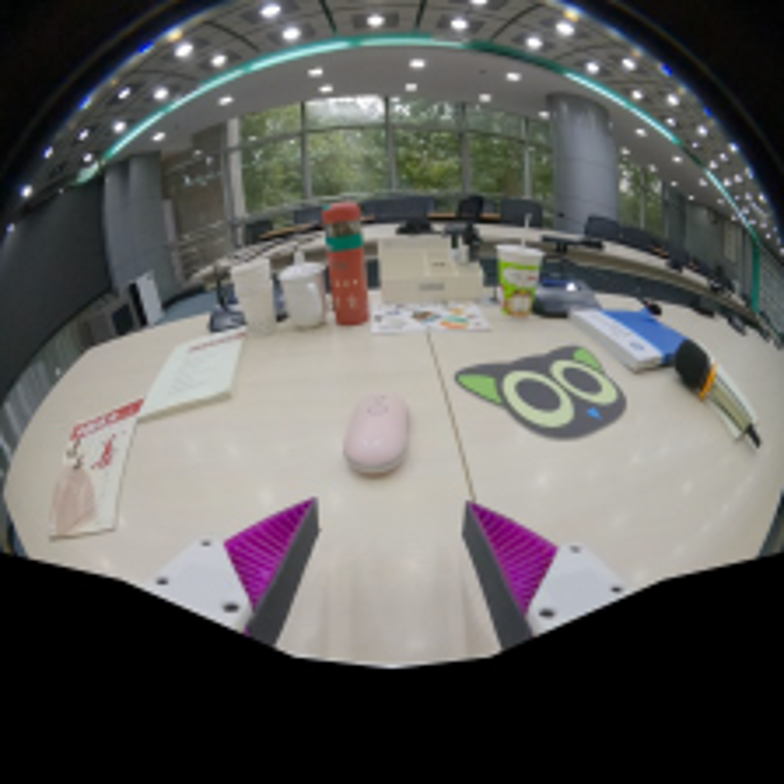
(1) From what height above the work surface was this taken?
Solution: 22.3 cm
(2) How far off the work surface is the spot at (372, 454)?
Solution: 2.4 cm
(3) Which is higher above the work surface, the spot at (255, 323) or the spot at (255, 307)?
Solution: The spot at (255, 307)
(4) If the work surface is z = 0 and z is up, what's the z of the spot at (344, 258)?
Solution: 12.3 cm
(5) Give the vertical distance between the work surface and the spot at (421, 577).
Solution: 0.0 cm
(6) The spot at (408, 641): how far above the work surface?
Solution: 0.0 cm
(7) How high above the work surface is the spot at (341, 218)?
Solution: 19.2 cm
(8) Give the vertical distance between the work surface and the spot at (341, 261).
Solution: 11.8 cm
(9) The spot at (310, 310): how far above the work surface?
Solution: 3.7 cm
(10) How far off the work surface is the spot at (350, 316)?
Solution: 1.6 cm
